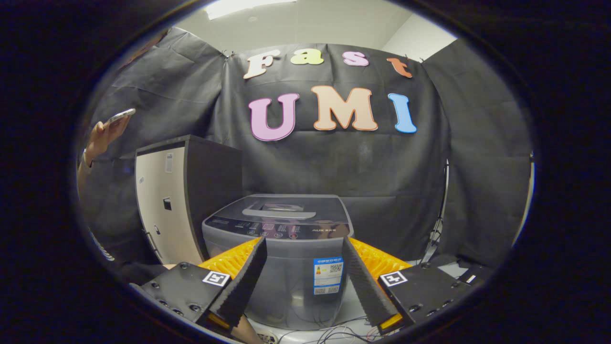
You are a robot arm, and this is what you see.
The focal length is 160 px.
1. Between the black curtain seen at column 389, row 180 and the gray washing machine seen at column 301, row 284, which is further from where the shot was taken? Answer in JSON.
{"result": "black curtain"}
